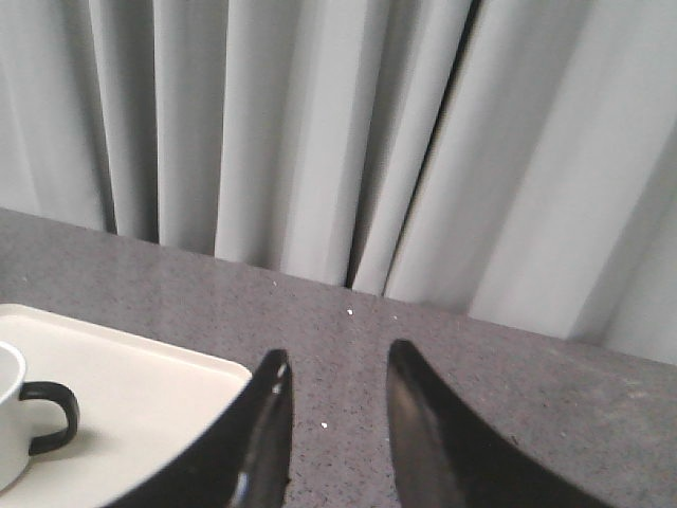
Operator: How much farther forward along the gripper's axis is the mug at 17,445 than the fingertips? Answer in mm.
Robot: 204
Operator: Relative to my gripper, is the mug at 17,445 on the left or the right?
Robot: left
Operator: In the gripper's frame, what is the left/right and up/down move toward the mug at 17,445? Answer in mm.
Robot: 234 to the left, 200 down
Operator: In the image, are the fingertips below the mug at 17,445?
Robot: no
